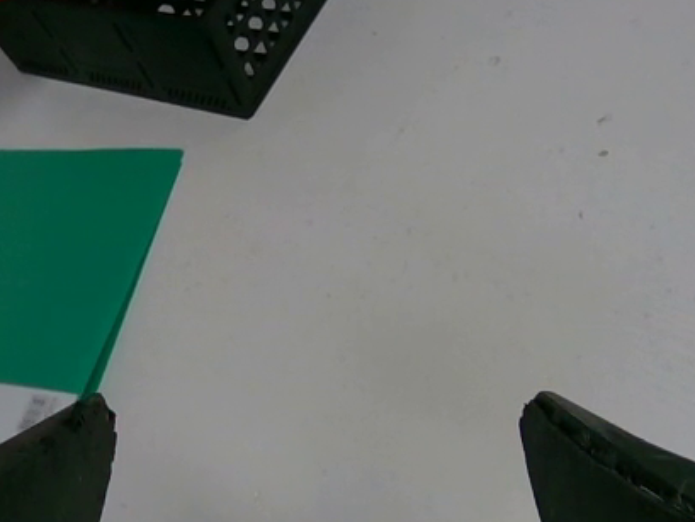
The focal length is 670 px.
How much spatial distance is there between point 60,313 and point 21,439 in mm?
343

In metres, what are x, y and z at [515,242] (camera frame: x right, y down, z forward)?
(0.097, -0.010, 0.390)

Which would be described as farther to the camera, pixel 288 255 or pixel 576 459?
pixel 288 255

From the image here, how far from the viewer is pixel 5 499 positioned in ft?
0.308

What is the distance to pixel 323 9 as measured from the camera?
54.1cm

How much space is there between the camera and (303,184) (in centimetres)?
44.8

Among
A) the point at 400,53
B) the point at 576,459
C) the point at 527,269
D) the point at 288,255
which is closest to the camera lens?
the point at 576,459

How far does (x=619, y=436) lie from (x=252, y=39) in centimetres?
42.2

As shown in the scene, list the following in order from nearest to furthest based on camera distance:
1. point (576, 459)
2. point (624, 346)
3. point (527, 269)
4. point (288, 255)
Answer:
point (576, 459)
point (624, 346)
point (527, 269)
point (288, 255)

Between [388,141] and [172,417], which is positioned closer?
[172,417]

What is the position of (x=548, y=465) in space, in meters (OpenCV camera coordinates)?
(0.040, 0.041, 0.132)

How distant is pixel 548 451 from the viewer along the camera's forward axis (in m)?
0.132

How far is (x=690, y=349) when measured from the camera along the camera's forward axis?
0.336 metres

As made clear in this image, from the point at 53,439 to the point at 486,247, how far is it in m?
0.312

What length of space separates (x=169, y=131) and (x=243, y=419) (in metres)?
0.244

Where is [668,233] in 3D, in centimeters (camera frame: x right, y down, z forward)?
(17.6, -1.5, 37.3)

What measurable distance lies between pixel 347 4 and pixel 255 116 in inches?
4.91

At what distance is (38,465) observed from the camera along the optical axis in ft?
0.346

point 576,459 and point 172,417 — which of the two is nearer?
point 576,459

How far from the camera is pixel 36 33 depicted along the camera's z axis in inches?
20.37

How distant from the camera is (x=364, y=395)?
1.181 ft

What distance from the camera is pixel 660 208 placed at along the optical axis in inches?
15.07

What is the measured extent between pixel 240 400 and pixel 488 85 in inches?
10.39
